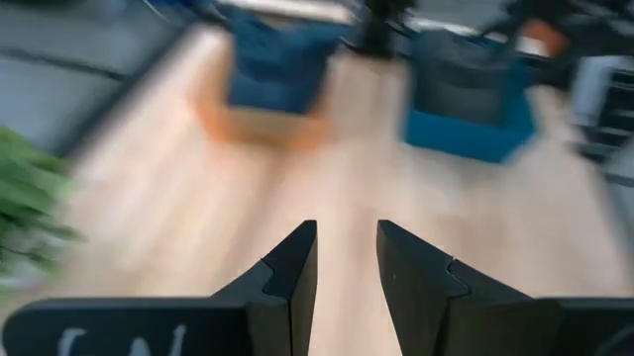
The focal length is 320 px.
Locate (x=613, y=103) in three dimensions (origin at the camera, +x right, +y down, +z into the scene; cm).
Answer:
(55.2, -14.7, 59.6)

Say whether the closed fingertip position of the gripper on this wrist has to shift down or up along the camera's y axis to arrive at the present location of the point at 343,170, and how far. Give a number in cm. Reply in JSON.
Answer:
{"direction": "up", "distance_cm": 3.4}

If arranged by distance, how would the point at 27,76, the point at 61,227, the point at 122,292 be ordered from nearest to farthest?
the point at 61,227, the point at 122,292, the point at 27,76

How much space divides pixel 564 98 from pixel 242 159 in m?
0.60

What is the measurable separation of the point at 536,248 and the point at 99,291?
50.0cm

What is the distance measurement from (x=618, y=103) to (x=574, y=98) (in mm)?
102

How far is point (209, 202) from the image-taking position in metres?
0.41

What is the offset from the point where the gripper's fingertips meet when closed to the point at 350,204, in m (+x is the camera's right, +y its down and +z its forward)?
(0.030, 0.011, 0.308)

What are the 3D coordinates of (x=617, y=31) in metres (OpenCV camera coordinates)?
(0.248, -0.125, 0.265)

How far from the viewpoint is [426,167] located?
46.7 centimetres

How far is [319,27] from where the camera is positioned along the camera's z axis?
18.78 inches

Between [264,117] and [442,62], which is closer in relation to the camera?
[264,117]

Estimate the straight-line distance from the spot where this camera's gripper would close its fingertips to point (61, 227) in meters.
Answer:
0.31

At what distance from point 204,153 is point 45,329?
448mm

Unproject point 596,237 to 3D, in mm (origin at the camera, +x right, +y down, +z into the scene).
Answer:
(357, 73, 408)

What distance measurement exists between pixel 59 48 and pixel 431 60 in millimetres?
2736

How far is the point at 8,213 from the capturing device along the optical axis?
10.10 inches

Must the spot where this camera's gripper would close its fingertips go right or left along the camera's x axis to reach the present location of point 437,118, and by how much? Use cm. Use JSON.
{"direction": "right", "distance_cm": 15.2}

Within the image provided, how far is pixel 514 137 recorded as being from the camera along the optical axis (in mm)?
431

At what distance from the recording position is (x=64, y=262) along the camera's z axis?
0.34m

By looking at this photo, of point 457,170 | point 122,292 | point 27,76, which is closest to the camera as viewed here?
point 122,292

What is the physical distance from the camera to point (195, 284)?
0.34m

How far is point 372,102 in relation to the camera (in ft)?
1.83

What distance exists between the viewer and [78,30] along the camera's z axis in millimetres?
2391

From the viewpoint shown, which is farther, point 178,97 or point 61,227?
point 178,97

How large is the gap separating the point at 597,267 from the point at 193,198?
503 mm
